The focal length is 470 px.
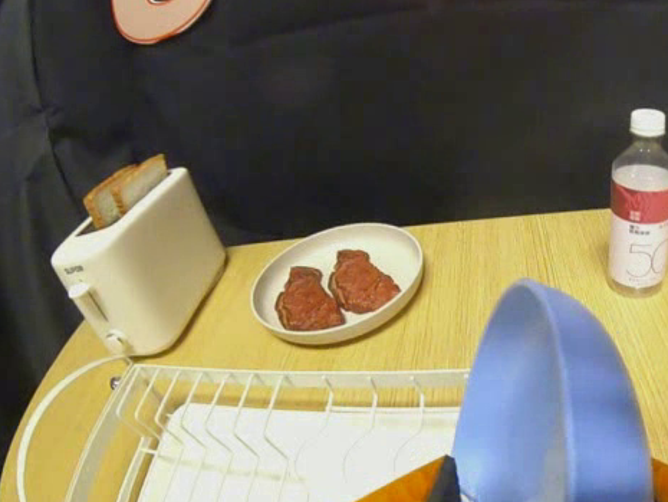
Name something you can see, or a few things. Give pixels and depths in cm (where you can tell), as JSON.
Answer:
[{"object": "water bottle", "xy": [642, 210]}, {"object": "white wire dish rack", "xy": [180, 456]}, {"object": "white toaster", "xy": [140, 259], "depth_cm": 47.2}, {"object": "blue plate", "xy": [545, 468]}]

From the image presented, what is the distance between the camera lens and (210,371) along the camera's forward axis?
35.0 cm

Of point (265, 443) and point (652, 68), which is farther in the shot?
point (652, 68)

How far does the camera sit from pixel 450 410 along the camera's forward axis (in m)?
0.321

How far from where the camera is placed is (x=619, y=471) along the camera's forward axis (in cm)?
7.3

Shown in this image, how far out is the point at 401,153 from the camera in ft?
2.112

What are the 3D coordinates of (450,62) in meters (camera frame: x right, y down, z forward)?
(0.127, -0.276, 0.547)

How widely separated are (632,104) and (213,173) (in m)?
0.646

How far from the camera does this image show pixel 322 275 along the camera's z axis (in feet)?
1.774

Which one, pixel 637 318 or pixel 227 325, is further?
pixel 227 325

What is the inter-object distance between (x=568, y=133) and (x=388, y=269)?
31.5 cm

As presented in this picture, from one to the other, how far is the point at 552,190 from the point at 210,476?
0.577 m

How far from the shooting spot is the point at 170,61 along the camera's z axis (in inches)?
26.55

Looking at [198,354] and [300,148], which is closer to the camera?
[198,354]

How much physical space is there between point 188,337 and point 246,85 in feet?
1.318

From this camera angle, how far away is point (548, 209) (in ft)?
2.025

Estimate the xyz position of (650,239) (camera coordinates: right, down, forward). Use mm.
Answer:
(258, -14, 325)

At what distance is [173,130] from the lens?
749mm
